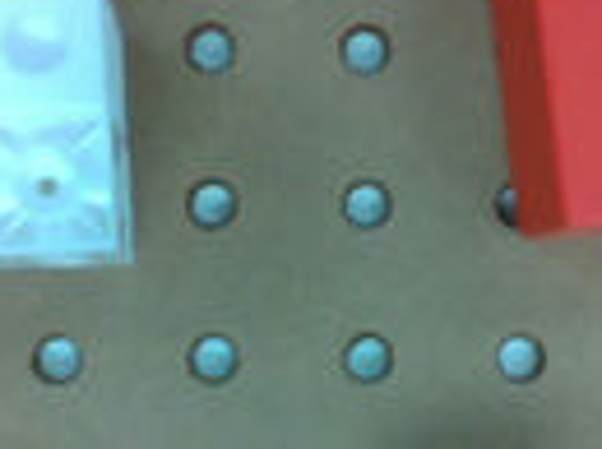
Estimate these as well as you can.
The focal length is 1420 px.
Depth of the spot at pixel column 539, row 20 from the viewer in centimeters?
20 cm
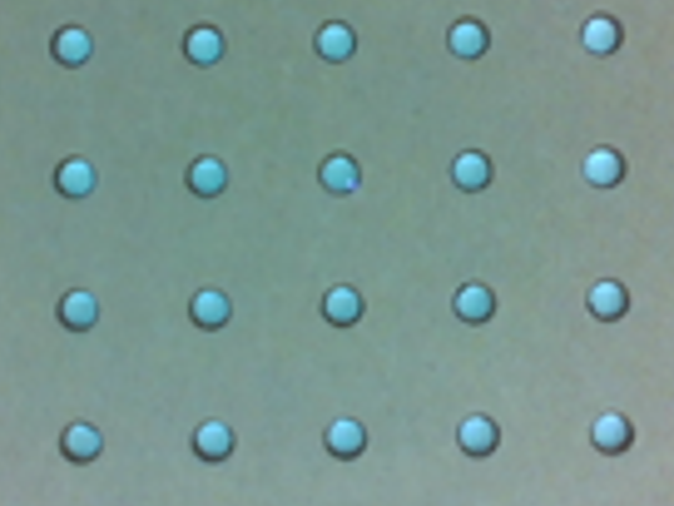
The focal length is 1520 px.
Depth of the spot at pixel column 592, row 215 from the viewer in centimeters?
29 cm
